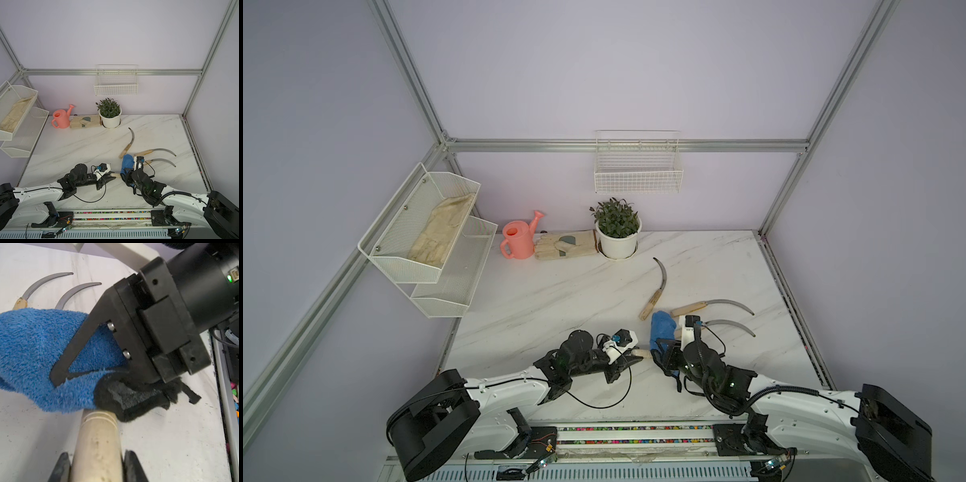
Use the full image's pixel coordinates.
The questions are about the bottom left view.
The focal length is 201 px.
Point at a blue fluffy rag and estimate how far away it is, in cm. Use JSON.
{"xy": [22, 346], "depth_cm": 14.9}
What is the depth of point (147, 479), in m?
0.068
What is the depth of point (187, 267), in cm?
13.0
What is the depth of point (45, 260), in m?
0.540
